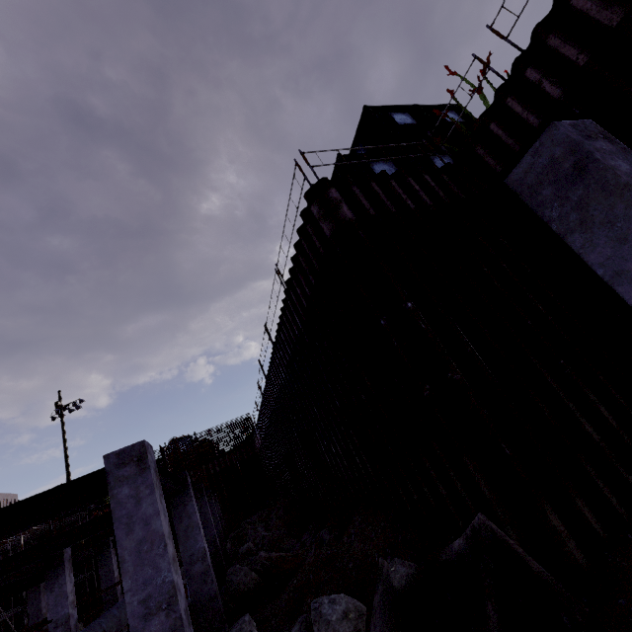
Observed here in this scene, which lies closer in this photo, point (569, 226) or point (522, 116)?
point (569, 226)

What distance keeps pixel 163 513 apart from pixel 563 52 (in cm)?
1011

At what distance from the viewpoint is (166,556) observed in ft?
14.9

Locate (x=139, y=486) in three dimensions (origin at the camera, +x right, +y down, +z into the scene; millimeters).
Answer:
(-2739, 2647, 4910)

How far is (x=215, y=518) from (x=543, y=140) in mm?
20426

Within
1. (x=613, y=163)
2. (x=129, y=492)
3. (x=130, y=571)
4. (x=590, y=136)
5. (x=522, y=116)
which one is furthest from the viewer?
(x=522, y=116)

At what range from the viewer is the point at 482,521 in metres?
2.62

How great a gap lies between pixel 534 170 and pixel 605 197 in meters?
0.65

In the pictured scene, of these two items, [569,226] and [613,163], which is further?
[569,226]

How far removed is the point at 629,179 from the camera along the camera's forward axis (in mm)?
2471

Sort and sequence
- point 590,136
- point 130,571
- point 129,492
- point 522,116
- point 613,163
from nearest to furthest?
1. point 613,163
2. point 590,136
3. point 130,571
4. point 129,492
5. point 522,116

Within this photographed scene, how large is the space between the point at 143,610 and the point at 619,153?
7397 mm

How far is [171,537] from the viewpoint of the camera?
16.5 ft

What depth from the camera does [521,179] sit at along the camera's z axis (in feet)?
10.2

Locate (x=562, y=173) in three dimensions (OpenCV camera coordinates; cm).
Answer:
(218, -126, 280)

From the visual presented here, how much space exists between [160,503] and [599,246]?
21.3ft

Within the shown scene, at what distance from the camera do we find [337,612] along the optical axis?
197 inches

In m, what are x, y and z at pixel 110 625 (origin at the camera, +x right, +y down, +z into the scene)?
(-5.72, 8.60, 8.78)

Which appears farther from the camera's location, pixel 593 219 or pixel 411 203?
pixel 411 203

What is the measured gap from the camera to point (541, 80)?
5766 millimetres

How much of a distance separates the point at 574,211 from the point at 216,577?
1561 centimetres

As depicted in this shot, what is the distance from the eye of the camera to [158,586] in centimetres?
438

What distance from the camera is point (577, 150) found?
8.75 ft
